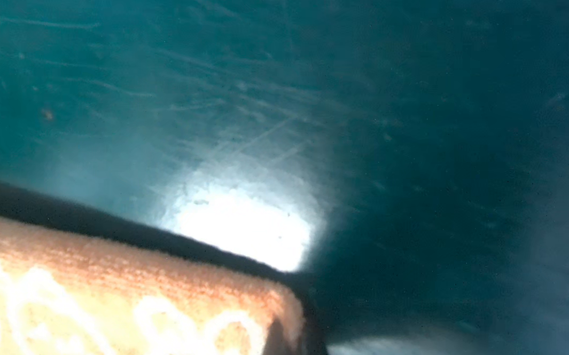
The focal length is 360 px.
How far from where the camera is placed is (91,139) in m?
0.098

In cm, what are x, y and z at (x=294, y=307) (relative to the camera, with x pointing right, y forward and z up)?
(0.3, 9.3, -2.9)

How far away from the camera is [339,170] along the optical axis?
7.7cm

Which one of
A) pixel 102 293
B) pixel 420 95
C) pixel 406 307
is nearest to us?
pixel 420 95

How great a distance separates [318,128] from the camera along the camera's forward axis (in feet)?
0.245

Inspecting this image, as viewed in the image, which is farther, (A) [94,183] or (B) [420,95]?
(A) [94,183]

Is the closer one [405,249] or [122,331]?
[405,249]

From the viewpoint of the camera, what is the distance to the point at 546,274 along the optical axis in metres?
0.072

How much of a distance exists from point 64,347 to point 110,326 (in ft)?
0.091

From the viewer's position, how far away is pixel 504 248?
0.073 metres

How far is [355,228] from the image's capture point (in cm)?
8.2

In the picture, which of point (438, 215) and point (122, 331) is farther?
point (122, 331)

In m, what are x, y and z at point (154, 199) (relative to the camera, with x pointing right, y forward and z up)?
(-0.035, 0.099, -0.005)

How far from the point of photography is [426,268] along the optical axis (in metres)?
0.081

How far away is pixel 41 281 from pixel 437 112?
12.2cm

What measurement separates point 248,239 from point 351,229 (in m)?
0.027

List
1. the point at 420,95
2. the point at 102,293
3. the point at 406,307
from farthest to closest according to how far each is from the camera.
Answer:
the point at 102,293 → the point at 406,307 → the point at 420,95

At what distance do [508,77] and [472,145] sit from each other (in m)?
0.013

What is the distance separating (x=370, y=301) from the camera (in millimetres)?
89

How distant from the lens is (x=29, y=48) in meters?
0.092

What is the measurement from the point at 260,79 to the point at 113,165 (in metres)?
0.051

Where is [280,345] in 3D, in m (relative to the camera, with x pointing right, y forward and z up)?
(-0.001, 0.085, -0.035)
